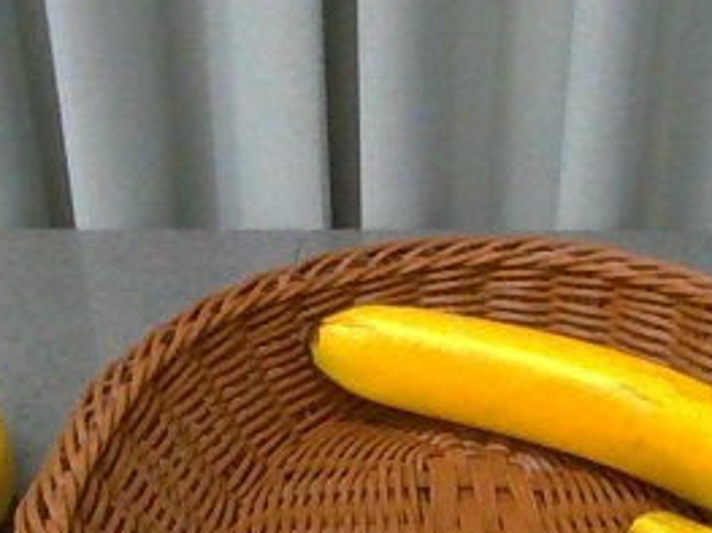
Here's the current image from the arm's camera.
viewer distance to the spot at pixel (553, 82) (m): 0.65
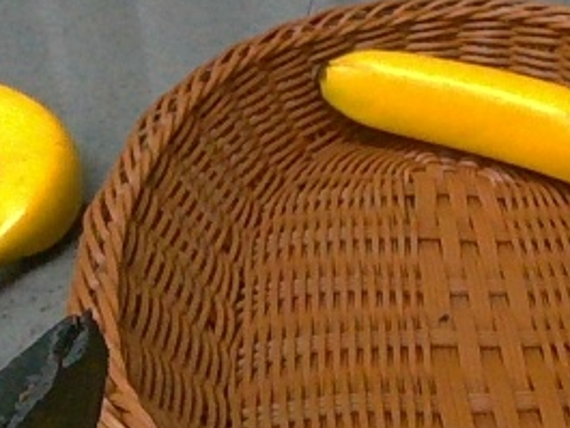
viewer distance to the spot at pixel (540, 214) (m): 0.36
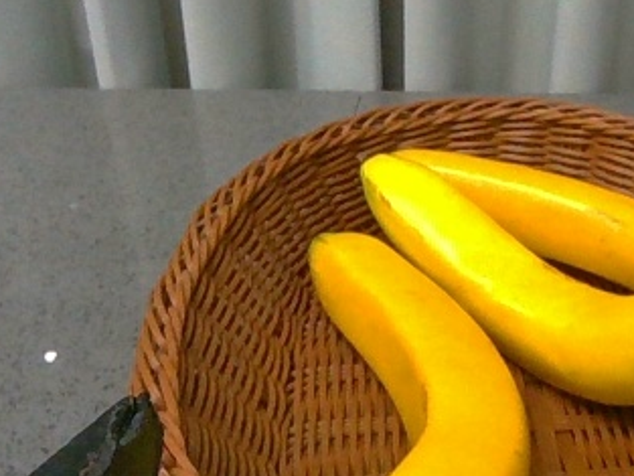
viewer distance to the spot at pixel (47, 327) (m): 0.39
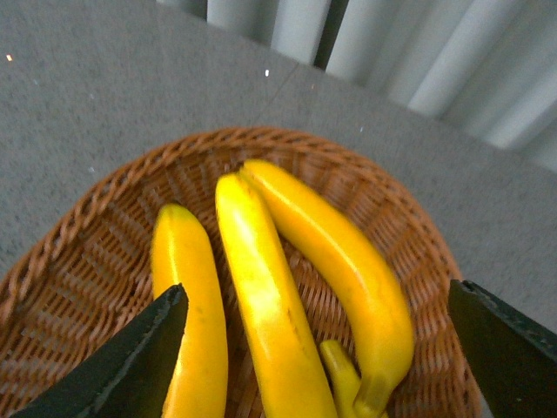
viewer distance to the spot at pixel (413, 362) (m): 0.23
